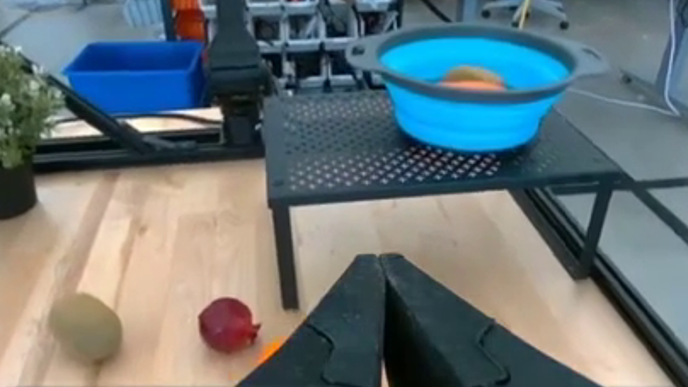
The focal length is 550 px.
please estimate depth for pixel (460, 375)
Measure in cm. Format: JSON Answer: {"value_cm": 6.1}
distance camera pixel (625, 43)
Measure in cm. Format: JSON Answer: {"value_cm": 374.9}
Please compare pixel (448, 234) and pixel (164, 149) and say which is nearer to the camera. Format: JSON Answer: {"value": "pixel (448, 234)"}
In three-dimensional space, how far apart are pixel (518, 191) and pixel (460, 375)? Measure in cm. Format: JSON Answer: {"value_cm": 69.5}
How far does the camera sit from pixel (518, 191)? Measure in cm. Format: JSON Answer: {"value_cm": 72.3}
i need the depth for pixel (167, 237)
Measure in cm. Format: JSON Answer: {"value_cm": 63.8}
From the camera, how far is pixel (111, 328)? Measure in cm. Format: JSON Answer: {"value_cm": 47.7}
